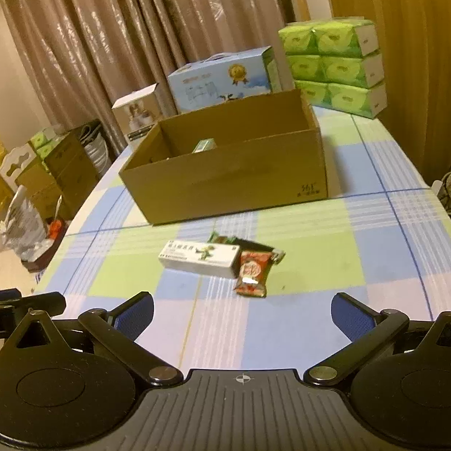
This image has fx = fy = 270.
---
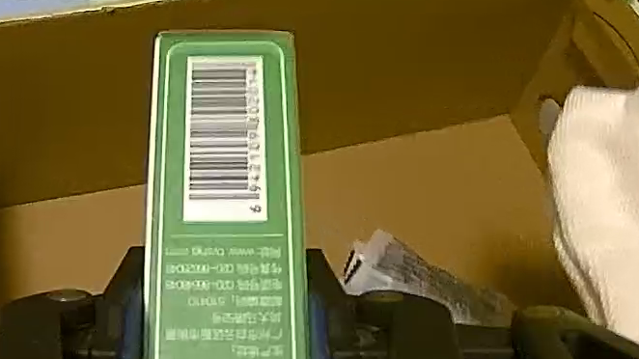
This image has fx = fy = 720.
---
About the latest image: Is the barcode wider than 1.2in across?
no

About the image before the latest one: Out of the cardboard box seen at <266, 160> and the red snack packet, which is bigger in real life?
the cardboard box

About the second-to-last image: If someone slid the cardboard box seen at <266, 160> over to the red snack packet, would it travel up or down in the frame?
down

